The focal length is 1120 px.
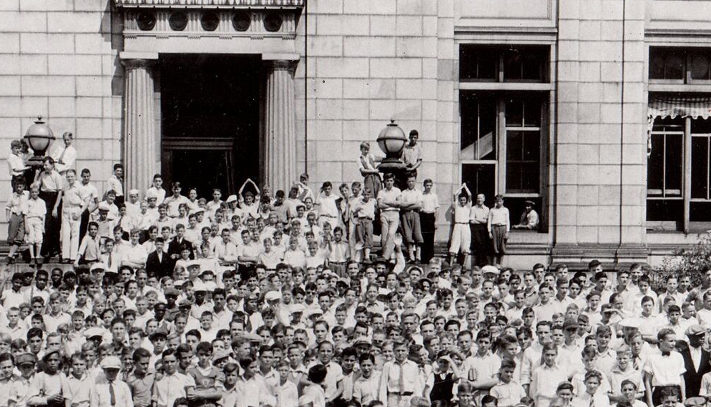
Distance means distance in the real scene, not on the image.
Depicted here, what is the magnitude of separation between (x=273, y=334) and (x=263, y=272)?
3.52 meters

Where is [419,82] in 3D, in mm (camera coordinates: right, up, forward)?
(1323, 2501, 23259)

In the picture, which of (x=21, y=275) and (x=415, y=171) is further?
(x=415, y=171)

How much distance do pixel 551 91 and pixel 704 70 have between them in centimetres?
342

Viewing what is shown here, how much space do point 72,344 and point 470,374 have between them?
15.6ft

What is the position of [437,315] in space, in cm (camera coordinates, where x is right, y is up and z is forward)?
(108, -148, 1483)

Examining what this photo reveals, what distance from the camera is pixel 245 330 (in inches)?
569

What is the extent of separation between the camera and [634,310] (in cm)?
1624

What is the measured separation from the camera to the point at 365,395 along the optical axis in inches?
506

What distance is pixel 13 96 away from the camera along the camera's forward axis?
2279 centimetres

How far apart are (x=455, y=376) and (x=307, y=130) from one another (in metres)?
10.9

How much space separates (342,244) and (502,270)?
9.37 ft

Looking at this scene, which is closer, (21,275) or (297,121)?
(21,275)

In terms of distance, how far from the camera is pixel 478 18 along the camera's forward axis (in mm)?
23565

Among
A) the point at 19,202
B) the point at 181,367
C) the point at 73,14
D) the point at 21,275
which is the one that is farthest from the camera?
the point at 73,14

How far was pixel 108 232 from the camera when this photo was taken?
19.4 m

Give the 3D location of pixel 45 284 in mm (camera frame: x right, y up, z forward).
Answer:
(-4486, -1169, 16212)

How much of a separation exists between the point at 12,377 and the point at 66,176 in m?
7.55

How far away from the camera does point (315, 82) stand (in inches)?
916

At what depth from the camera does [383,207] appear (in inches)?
743

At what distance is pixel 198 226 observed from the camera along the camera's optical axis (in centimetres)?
1909

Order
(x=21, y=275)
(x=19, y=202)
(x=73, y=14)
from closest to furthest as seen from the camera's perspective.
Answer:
(x=21, y=275) < (x=19, y=202) < (x=73, y=14)

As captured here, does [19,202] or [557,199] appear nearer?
[19,202]
